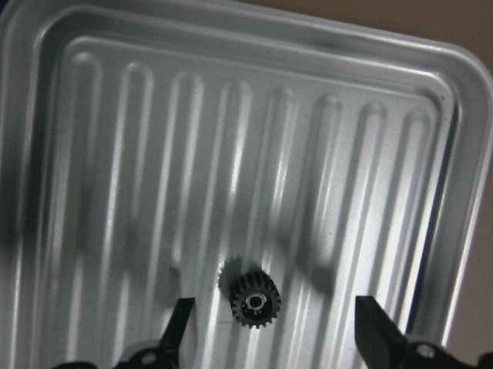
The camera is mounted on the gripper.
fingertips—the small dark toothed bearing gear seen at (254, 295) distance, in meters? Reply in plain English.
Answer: Straight-line range from the fingertips to the small dark toothed bearing gear seen at (254, 295): 0.016m.
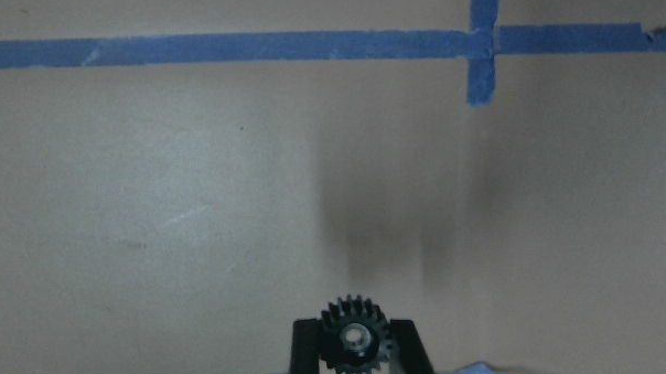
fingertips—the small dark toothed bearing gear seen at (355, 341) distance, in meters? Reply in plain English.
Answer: Straight-line range from the fingertips to the small dark toothed bearing gear seen at (355, 341): 0.015m.
